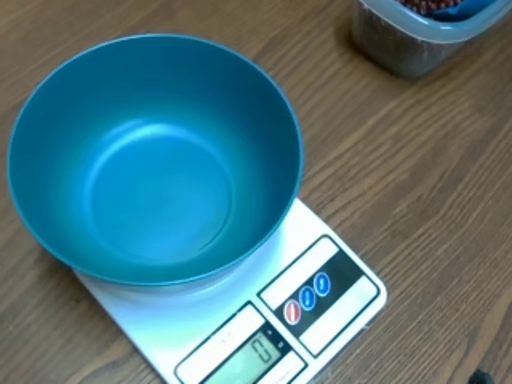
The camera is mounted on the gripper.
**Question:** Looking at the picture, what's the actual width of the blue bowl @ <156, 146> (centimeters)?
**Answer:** 16.6cm

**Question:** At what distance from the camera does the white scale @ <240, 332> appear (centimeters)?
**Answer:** 33.3cm

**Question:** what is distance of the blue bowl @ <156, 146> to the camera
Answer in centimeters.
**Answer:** 36.9cm

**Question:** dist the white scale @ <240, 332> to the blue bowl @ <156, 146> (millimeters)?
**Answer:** 142mm

